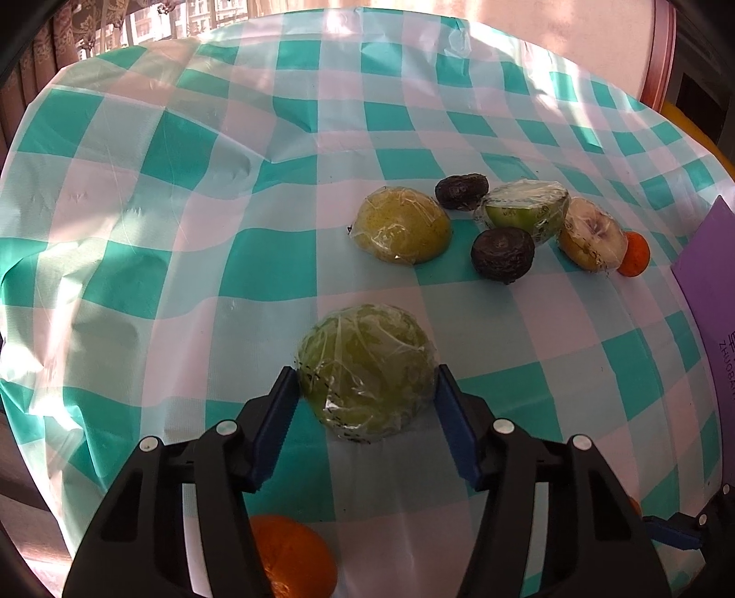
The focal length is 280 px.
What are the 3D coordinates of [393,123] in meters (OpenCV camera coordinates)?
(0.032, -0.210, 0.285)

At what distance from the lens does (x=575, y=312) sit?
0.477ft

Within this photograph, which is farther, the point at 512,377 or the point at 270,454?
the point at 512,377

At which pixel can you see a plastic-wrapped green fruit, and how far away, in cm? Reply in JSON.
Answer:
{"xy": [365, 375], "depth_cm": 9.6}

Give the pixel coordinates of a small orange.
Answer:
(634, 253)

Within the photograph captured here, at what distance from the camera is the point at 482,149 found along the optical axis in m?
0.265

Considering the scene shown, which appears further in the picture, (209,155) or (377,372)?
(209,155)

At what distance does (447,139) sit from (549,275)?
8.07 inches

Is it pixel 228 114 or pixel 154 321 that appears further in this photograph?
pixel 228 114

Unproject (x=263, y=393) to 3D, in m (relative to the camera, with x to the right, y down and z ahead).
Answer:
(-0.048, 0.042, 0.120)

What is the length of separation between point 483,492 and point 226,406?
0.396ft

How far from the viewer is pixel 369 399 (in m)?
0.095

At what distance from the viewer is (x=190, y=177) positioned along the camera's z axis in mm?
173

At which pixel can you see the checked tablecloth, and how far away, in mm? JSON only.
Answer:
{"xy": [183, 230], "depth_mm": 177}

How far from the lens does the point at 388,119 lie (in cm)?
28.7

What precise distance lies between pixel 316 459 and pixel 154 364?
10.6 centimetres

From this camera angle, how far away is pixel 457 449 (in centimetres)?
8.0

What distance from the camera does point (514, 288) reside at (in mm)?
155

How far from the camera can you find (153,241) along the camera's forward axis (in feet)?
0.528

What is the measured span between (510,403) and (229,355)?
138 millimetres
